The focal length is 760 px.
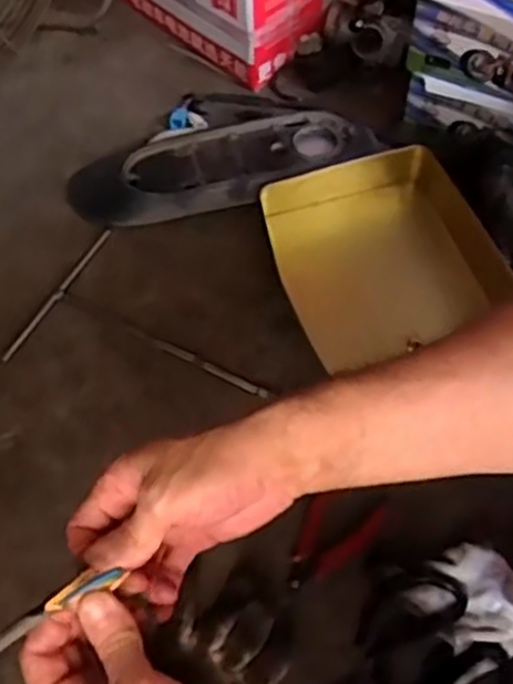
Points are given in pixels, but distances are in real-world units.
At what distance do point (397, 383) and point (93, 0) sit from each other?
3.280 feet

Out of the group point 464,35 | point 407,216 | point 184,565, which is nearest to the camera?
point 184,565

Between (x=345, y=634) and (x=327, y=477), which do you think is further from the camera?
(x=345, y=634)

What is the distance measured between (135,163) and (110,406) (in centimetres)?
30.3

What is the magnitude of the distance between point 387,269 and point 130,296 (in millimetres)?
285

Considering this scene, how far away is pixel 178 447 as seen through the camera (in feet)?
1.33

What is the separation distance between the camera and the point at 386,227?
89.5 centimetres

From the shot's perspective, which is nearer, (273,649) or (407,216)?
(273,649)

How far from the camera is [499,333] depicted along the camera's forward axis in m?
0.38

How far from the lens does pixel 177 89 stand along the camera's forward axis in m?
1.04

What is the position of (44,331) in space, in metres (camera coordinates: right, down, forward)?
(-0.230, -0.013, 0.818)

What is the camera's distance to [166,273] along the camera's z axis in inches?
32.78

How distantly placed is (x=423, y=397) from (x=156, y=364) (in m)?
0.45

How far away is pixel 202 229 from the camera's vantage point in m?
0.86

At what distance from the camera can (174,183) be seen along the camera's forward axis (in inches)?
34.43

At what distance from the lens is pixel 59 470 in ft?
2.43

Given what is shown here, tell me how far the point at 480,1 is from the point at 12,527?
69.9 centimetres

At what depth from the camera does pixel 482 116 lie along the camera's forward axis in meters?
0.89

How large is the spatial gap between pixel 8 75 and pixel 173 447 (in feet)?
2.61

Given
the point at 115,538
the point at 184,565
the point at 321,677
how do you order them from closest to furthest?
the point at 115,538 < the point at 184,565 < the point at 321,677

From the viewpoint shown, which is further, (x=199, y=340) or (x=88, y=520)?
(x=199, y=340)

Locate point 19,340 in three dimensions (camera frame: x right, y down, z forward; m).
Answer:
(-0.256, -0.003, 0.813)

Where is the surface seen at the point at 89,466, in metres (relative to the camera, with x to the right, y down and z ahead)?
(-0.163, 0.118, 0.743)
